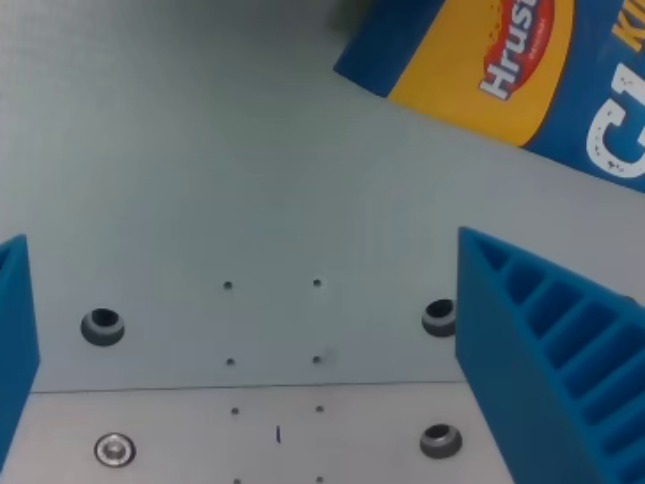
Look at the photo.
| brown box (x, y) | Not in frame |
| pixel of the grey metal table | (194, 98) |
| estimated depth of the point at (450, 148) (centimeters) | 41.9 |
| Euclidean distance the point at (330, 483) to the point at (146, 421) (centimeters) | 8.8 |
